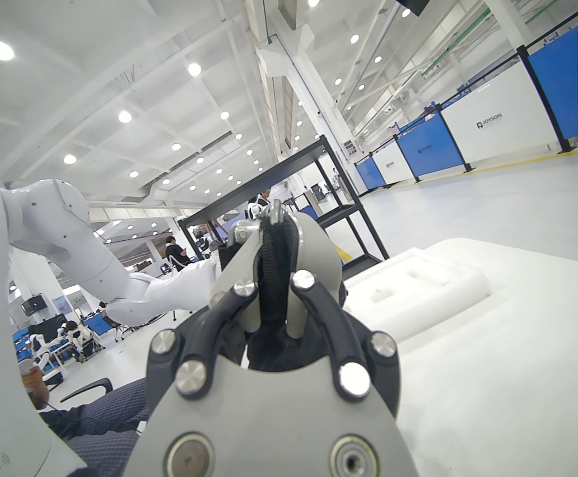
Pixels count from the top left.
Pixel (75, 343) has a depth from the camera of 137.8 in.
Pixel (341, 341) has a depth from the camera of 2.6 in.
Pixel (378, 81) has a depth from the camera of 237.2 in.
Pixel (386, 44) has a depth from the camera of 194.4 in.
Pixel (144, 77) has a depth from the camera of 146.6 in.
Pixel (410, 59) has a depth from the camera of 203.0 in.
